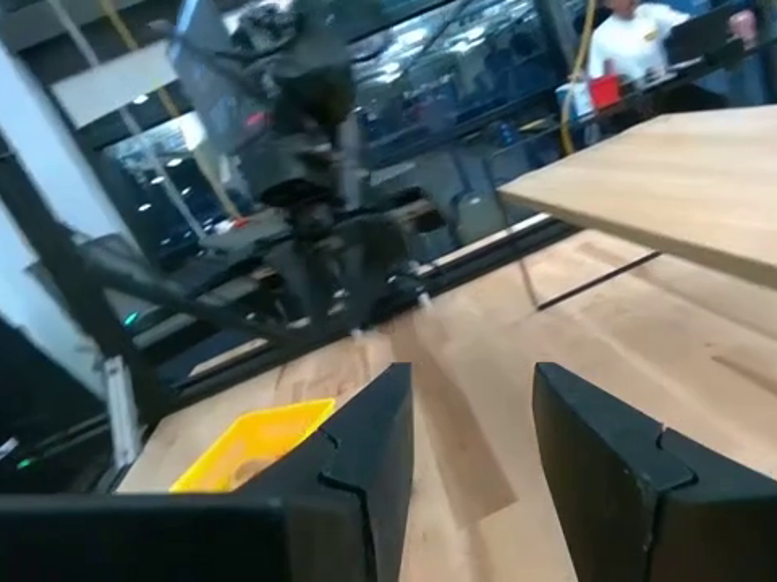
Input: For the hand to aim right at the yellow basket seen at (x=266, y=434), up or down according to its camera?
Output: down
Input: teleop check: sideways distance from claw to the yellow basket? In inches, please. Roughly is fine. Spell it out.
Output: seven inches to the left
Input: i need the depth for the yellow basket
In inches, please. Roughly is fine. Spell it out.
Output: nineteen inches
